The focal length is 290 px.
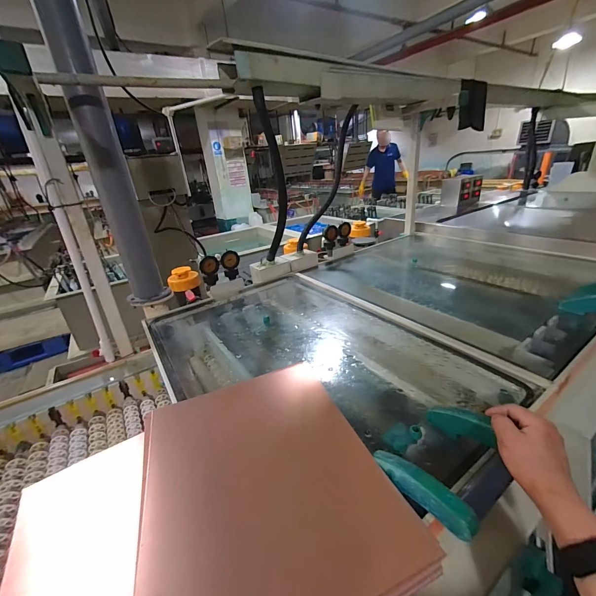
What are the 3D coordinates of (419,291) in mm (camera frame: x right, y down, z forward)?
(458, -23, 1082)

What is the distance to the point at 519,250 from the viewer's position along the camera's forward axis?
137.2 cm

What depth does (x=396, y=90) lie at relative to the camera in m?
1.358

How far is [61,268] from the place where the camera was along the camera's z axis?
83.70 inches

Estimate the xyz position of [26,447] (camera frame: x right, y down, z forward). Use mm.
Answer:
(-747, 411, 789)

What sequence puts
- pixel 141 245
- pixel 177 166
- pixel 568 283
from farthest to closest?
pixel 177 166 → pixel 568 283 → pixel 141 245

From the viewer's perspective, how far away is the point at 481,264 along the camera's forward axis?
1.552 meters

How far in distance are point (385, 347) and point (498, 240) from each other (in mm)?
1185

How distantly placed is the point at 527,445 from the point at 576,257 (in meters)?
1.233

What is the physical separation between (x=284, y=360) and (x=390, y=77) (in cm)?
137.5

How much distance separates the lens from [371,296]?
3.392ft

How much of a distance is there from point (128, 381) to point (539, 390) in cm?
109.3

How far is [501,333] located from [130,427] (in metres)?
1.085

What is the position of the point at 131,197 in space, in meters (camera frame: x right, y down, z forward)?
(-0.587, -0.354, 1.010)

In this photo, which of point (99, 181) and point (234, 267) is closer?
point (99, 181)

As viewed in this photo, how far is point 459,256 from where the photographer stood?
1646 millimetres

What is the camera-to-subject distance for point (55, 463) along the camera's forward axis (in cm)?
73.3

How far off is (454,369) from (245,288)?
81.8 cm

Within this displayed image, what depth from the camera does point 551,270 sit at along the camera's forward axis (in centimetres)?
124.5

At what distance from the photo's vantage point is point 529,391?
570 mm

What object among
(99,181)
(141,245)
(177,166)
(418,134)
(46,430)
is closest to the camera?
(46,430)

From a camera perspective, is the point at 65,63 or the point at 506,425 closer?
the point at 506,425
